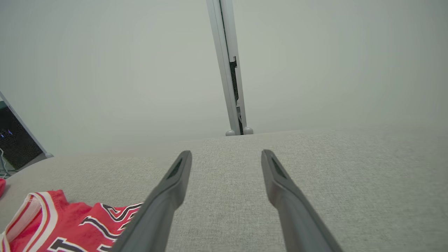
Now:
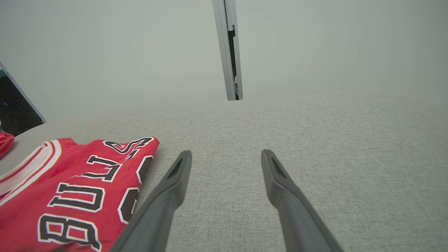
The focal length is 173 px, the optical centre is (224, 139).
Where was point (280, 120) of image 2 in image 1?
[293, 168]
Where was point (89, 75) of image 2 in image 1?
[90, 107]
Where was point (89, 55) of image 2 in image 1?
[91, 89]
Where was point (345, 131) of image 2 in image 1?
[372, 184]
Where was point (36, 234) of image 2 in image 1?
out of view
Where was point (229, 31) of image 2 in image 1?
[230, 62]
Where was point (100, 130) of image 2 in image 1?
[94, 176]
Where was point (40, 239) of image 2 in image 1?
out of view
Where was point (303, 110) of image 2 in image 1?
[317, 153]
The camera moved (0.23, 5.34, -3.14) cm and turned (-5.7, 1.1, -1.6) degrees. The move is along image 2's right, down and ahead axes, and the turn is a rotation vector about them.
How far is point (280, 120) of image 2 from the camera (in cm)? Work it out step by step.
Match in image 1: (293, 168)
Lens distortion: small
Corrected for the turn = (293, 168) rotated by (5.7, -1.1, 1.6) degrees = (288, 152)
Parallax in y = 152 - 120 = 32 px
Pixels from centre = 152 - 139 = 13 px
Depth = (focal length * move down - pixels from centre * move ahead) / parallax = (173 * 5.34 - 13 * (-3.14)) / 32 = (923.82 - (-40.82)) / 32 = 964.64 / 32 = 30.1 cm
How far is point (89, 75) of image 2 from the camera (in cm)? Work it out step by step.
Match in image 1: (90, 107)
Lens distortion: small
Corrected for the turn = (90, 107) rotated by (5.7, -1.1, 1.6) degrees = (82, 84)
Parallax in y = 84 - 75 = 9 px, too small to triangulate
Depth: about 71.5 cm
